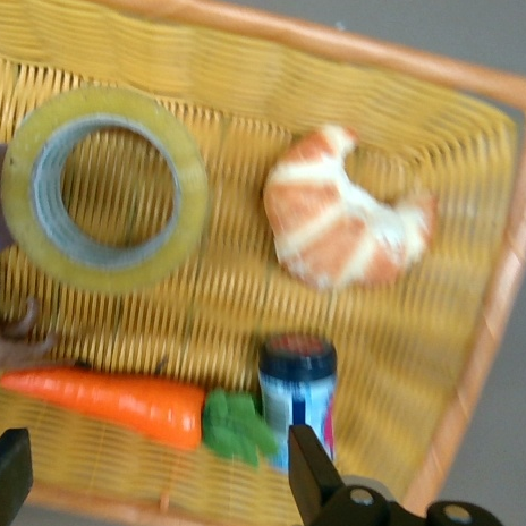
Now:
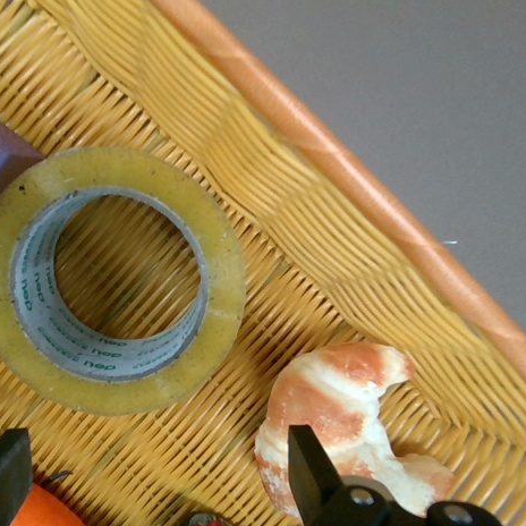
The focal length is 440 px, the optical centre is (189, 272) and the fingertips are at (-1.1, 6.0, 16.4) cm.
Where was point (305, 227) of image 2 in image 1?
[216, 78]
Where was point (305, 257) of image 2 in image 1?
[234, 103]
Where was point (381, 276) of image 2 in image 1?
[286, 76]
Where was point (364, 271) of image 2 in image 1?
[274, 82]
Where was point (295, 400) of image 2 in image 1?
[279, 202]
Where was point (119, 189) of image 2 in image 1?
[72, 124]
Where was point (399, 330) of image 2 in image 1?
[327, 111]
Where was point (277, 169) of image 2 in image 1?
[165, 45]
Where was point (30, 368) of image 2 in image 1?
[87, 281]
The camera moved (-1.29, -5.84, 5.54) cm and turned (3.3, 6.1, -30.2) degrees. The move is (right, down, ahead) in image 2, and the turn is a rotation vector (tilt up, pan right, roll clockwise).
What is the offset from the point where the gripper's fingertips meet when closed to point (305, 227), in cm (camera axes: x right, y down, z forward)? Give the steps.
In image 1: (216, 78)
Lens distortion: small
Without the rotation = (216, 78) rotated by (-3.3, -6.1, 30.2) degrees = (256, 135)
Shift in y = 135 - 227 = -92 px
Pixels from centre = 135 - 272 = -137 px
Depth = (focal length * move down - pixels from centre * move ahead) / shift = (440 * (-5.84) - (-137) * 5.54) / (-92) = (-2569.6 - (-758.98)) / (-92) = -1810.62 / (-92) = 19.7 cm
Right of the camera = (x - centre x) * depth / focal length = (305 - 189) * 19.7 / 440 = 5.2 cm
Down from the camera = (y - centre y) * depth / focal length = (227 - 272) * 19.7 / 440 = -2.0 cm
From the fingertips = (right, down, depth) - fingertips = (5.2, -2.0, 19.7) - (-1.1, 6.0, 16.4) = (6.3, -8.0, 3.3) cm
Would the fingertips close on that exact spot? no
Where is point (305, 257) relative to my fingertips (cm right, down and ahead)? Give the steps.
In image 1: (234, 103)
Lens distortion: small
Without the rotation = (234, 103) rotated by (-3.3, -6.1, 30.2) degrees = (259, 165)
Shift in y = 165 - 257 = -92 px
Pixels from centre = 165 - 272 = -107 px
Depth = (focal length * move down - pixels from centre * move ahead) / shift = (440 * (-5.84) - (-107) * 5.54) / (-92) = (-2569.6 - (-592.78)) / (-92) = -1976.82 / (-92) = 21.5 cm
Right of the camera = (x - centre x) * depth / focal length = (305 - 189) * 21.5 / 440 = 5.7 cm
Down from the camera = (y - centre y) * depth / focal length = (257 - 272) * 21.5 / 440 = -0.7 cm
From the fingertips = (right, down, depth) - fingertips = (5.7, -0.7, 21.5) - (-1.1, 6.0, 16.4) = (6.8, -6.7, 5.1) cm
Would the fingertips close on that exact spot? no
